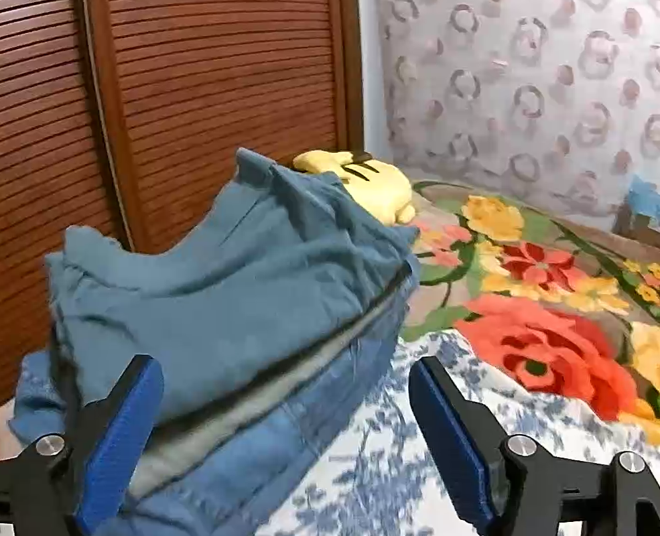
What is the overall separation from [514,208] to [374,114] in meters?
1.229

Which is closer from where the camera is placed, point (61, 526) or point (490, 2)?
point (61, 526)

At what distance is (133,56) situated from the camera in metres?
0.700

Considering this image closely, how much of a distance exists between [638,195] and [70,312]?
6.603ft

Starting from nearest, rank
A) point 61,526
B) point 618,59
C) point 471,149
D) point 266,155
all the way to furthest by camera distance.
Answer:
point 61,526 < point 266,155 < point 618,59 < point 471,149

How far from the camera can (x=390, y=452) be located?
0.298m

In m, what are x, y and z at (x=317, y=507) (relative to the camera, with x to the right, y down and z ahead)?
(-0.005, 0.167, 0.261)

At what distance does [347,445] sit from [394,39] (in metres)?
2.180

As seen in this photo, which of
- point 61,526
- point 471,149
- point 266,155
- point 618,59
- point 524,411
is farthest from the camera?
point 471,149

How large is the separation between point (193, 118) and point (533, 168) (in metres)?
1.634

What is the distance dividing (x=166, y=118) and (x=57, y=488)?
888mm

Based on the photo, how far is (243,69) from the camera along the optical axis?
36.73 inches

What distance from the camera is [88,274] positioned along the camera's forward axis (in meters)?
0.260

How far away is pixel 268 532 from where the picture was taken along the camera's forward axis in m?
0.244

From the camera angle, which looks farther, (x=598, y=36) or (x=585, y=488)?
(x=598, y=36)

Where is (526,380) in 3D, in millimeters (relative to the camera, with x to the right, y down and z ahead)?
(376, 211, 716)

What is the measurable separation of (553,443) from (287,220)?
0.285 metres

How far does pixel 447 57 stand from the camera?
186.4cm

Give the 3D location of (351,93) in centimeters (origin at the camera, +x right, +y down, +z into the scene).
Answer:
(8.1, -58.2, 132.9)

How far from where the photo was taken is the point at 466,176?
82.95 inches

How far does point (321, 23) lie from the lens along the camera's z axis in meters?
1.081

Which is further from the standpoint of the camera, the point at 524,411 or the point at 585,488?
the point at 524,411

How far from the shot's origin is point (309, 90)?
1.137m
